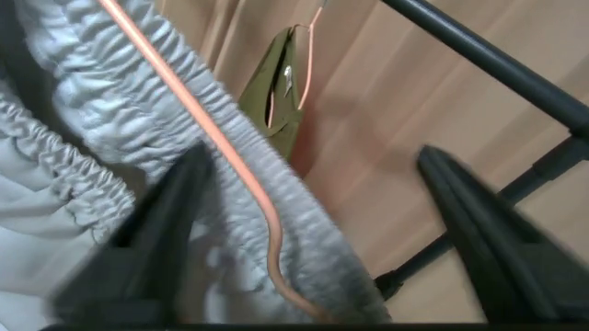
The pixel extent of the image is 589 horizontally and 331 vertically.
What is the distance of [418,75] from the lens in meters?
0.50

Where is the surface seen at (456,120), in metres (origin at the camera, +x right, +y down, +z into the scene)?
(0.276, -0.076, 0.505)

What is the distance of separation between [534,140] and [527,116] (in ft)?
0.14

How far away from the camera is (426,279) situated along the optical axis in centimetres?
69.8

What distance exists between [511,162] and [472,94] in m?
0.13

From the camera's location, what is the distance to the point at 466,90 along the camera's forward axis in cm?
47.7

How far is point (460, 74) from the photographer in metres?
0.47

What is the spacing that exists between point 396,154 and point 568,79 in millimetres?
266

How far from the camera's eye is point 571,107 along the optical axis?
0.24 metres

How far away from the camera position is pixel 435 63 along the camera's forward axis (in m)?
0.48

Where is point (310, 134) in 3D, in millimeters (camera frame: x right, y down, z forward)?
(38, -68, 657)

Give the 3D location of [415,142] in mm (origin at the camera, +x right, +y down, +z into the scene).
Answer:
(227, -43, 556)

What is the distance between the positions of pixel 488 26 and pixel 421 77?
0.371ft

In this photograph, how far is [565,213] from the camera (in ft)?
1.62

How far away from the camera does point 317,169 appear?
27.35 inches

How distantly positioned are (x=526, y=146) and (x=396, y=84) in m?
0.23

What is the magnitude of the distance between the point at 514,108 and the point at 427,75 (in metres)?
0.14

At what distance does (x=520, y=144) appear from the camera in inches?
18.79
